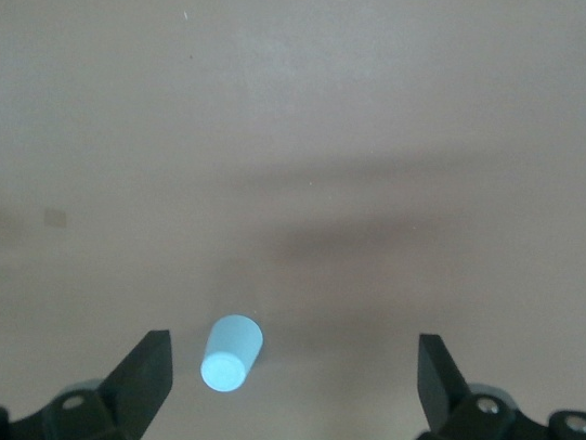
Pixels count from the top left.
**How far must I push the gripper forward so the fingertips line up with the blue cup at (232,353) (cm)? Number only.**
33.9

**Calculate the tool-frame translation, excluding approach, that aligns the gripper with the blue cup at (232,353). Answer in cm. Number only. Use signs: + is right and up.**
(-10.4, -18.6)

